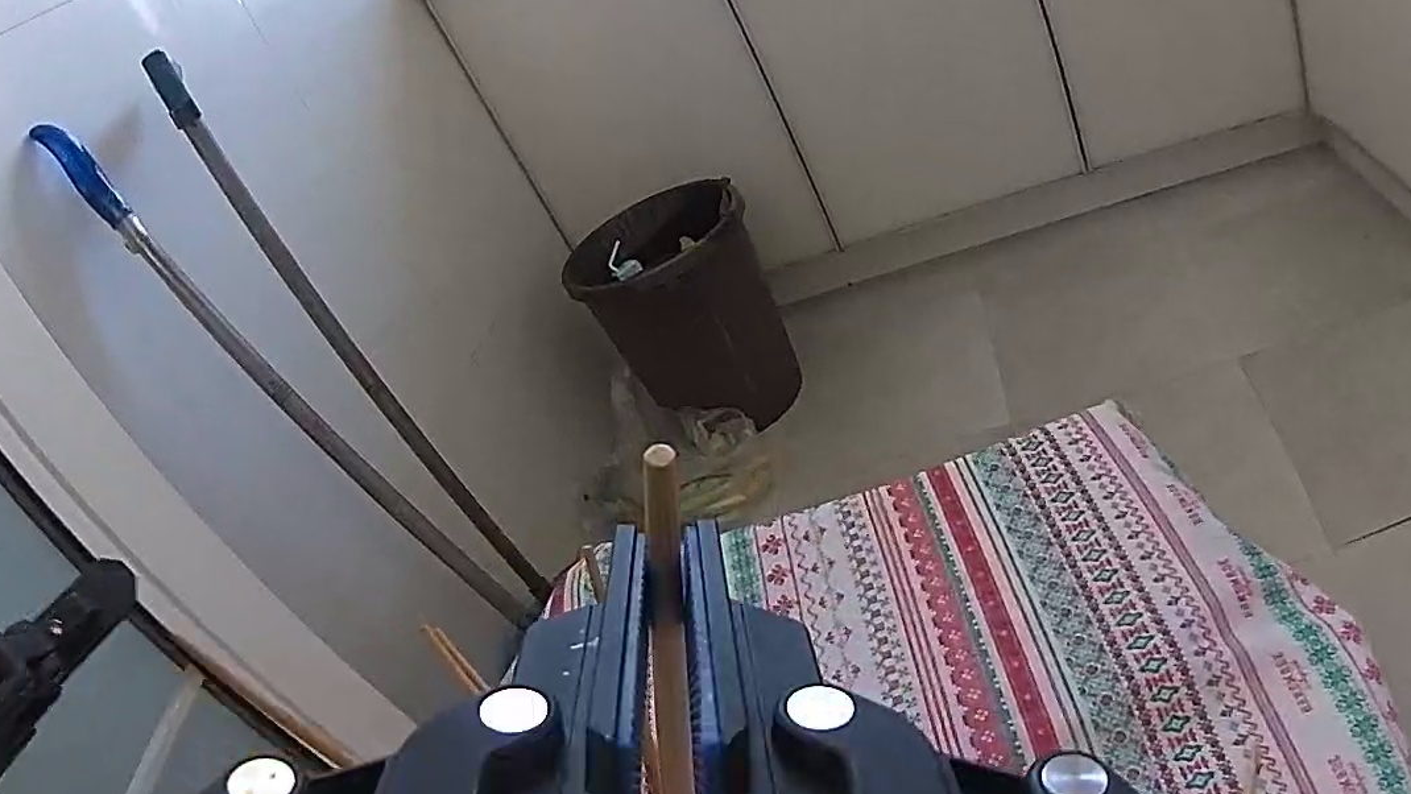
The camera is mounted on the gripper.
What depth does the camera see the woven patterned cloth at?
Depth: 42.2 centimetres.
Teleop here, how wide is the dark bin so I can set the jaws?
Around 21.3 centimetres across.
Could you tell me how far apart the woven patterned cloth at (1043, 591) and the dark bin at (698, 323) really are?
approx 63.1 centimetres
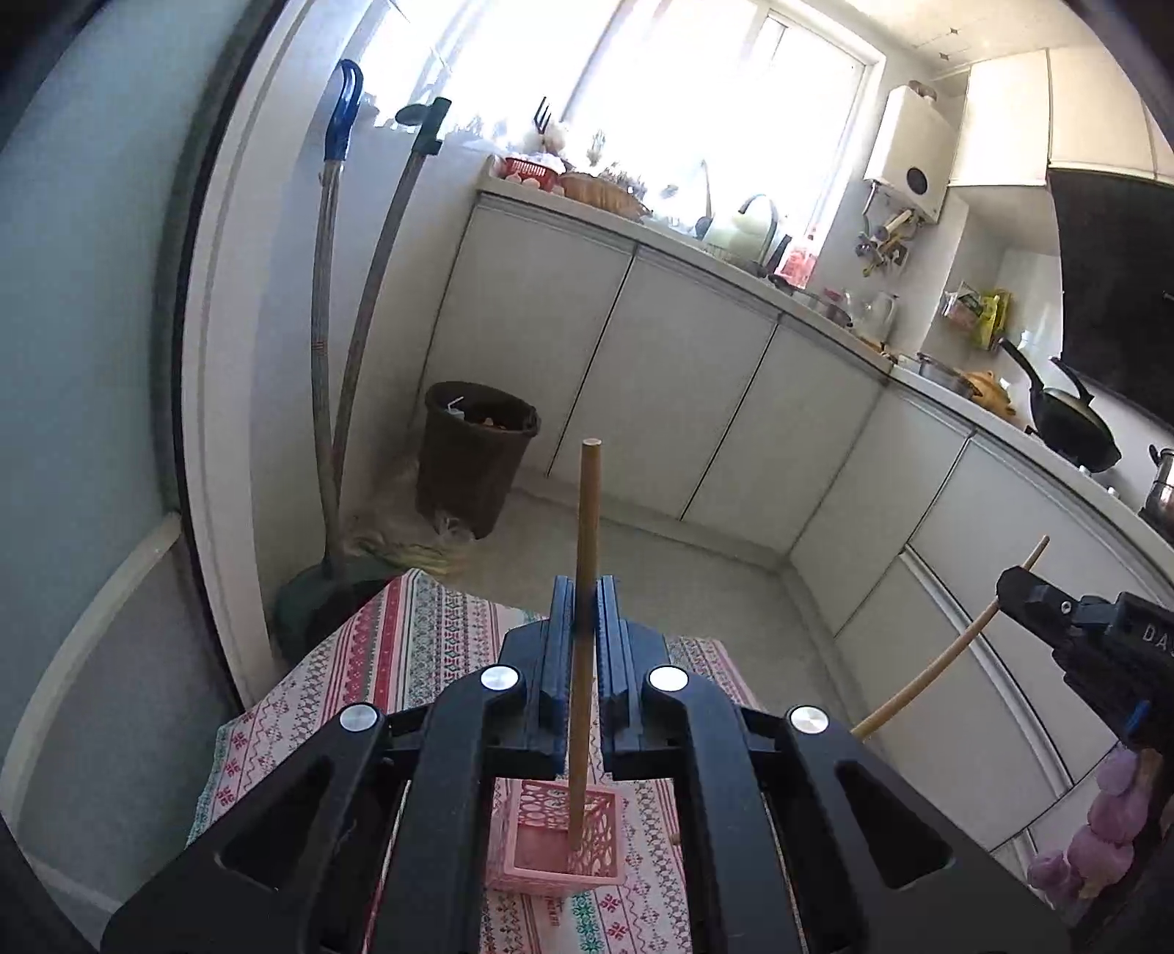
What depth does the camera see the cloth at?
Depth: 43.5 centimetres.
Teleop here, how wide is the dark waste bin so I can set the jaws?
Around 21.0 centimetres across.
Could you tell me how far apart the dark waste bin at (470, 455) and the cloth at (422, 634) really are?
approx 49.5 centimetres
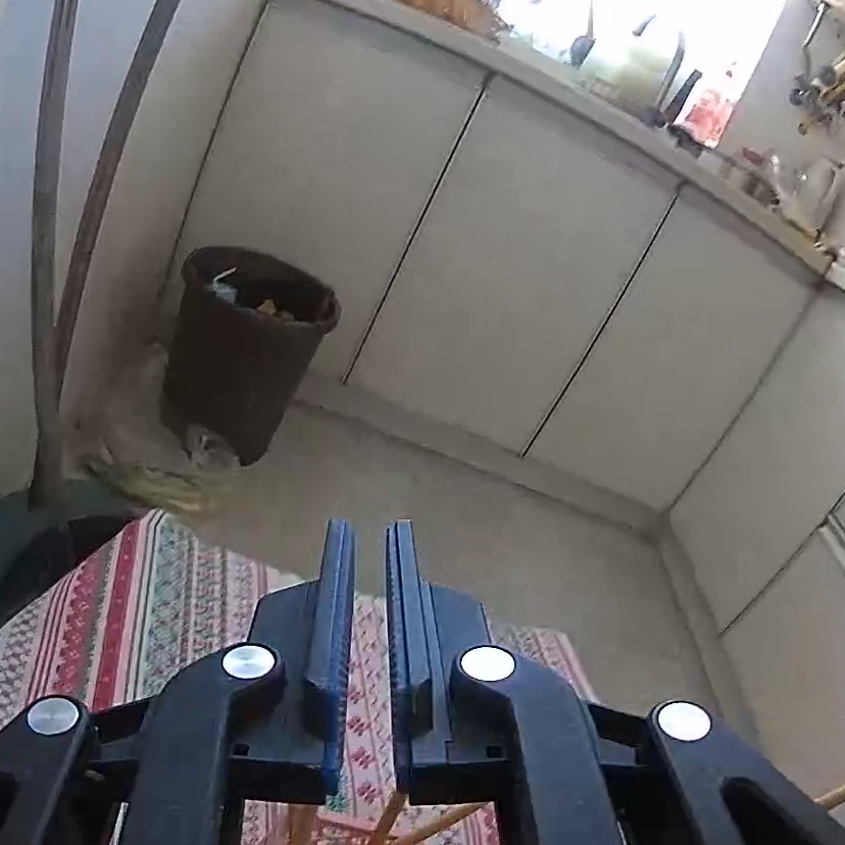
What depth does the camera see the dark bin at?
Depth: 90.2 centimetres.
